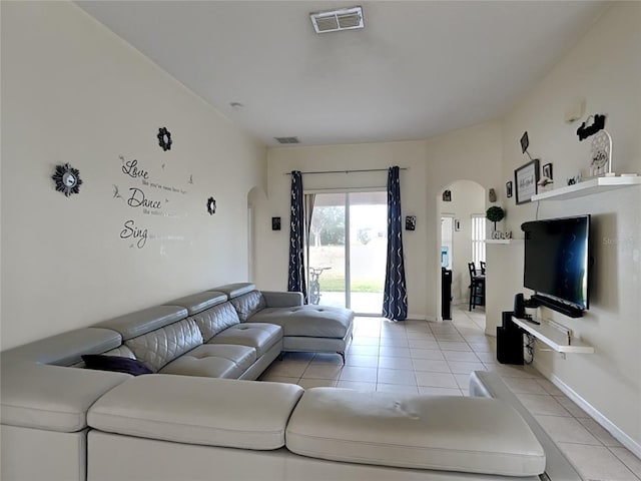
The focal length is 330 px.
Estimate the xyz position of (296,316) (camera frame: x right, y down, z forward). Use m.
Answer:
(-0.27, 0.86, 3.79)

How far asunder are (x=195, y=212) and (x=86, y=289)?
5.28ft

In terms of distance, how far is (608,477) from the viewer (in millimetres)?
1931

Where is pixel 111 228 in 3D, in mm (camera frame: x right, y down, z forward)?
(-1635, -90, 2600)

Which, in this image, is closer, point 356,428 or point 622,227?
point 356,428

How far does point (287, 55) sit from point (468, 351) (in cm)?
387

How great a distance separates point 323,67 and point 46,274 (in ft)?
9.04

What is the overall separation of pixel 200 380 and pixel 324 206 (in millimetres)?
4935

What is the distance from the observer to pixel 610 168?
89.6 inches

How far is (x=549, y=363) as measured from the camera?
10.8 feet

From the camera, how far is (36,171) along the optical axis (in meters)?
2.02

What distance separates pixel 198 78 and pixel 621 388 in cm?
436

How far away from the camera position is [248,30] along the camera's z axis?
101 inches

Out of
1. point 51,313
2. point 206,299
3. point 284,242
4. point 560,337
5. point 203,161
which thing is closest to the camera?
point 51,313

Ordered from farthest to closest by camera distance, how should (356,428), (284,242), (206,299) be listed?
(284,242) → (206,299) → (356,428)

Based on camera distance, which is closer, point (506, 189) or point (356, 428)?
point (356, 428)

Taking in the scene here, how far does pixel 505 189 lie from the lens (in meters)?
4.57

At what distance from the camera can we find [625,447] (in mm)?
2197

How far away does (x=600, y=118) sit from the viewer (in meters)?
2.46

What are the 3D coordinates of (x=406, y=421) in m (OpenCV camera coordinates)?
(0.27, 0.58, 1.06)

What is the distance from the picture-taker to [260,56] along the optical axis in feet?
9.64

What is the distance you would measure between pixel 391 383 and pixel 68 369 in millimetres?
2628

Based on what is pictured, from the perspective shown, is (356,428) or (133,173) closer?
(356,428)
